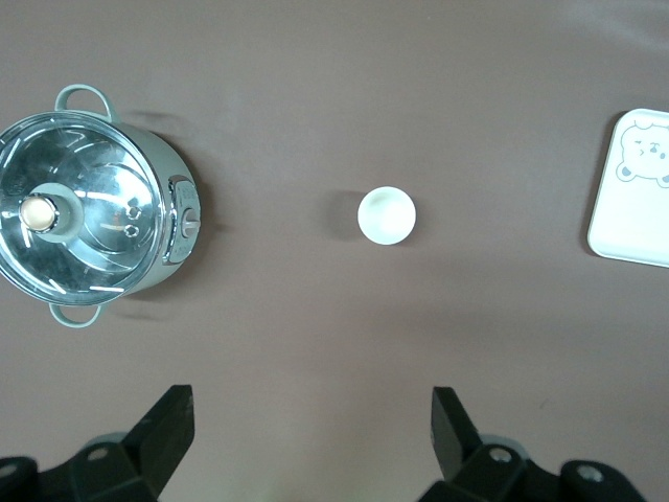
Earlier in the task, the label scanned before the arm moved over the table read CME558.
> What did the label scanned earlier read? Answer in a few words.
CME558
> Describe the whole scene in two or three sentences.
A plain grey-brown surface is seen from above, with a lidded electric pot on the left, a small round white object near the middle and a white tray with a bear design at the right edge. Two black gripper fingers reach in from the bottom of the picture. The items are spread well apart, with bare surface between them.
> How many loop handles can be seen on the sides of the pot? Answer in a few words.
Two handles
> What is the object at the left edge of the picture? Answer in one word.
Pot
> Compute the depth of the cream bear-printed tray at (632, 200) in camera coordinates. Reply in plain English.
Its depth is about 60.3 cm.
